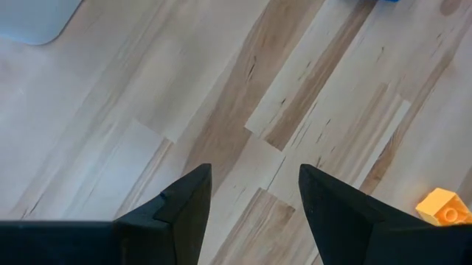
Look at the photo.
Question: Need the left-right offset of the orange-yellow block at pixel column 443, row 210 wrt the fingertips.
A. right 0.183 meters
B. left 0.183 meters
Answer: A.

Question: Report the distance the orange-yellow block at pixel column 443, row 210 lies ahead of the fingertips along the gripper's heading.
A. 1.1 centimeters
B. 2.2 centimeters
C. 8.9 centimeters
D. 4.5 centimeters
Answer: C.

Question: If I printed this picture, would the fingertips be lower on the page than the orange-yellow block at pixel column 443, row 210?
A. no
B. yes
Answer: A.

